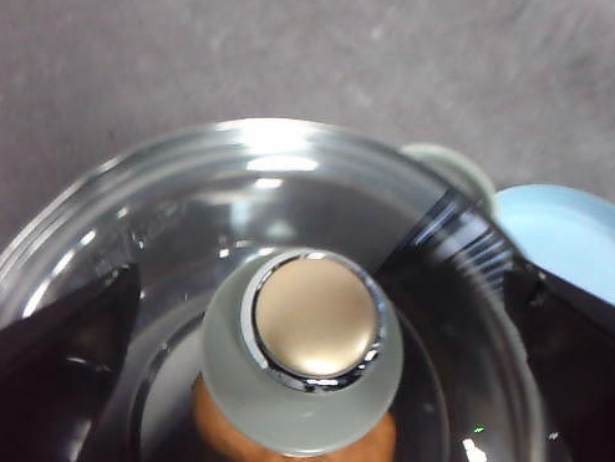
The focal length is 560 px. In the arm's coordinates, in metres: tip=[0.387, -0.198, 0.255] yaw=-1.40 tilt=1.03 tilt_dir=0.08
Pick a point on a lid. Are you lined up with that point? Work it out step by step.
Lid: at (208, 201)
Where the gripper would land if it went straight down: (299, 355)
Offset right in the image: about -0.040 m
Offset up in the image: about 0.097 m
Image right, in the arm's axes = (cos(yaw), sin(yaw)) = (cos(-1.40), sin(-1.40)) = (0.170, -0.985)
Image up, in the arm's axes = (-sin(yaw), cos(yaw)) = (0.985, 0.170)
Move = offset right * image right + offset up * image up = -0.040 * (0.170, -0.985) + 0.097 * (0.985, 0.170) = (0.089, 0.056) m
Target = tip + move = (0.387, -0.198) + (0.089, 0.056) = (0.476, -0.142) m
Distance to move = sqrt(0.089^2 + 0.056^2) = 0.105 m
Lined up (within 0.02 m)? 0.105 >= 0.02, so no
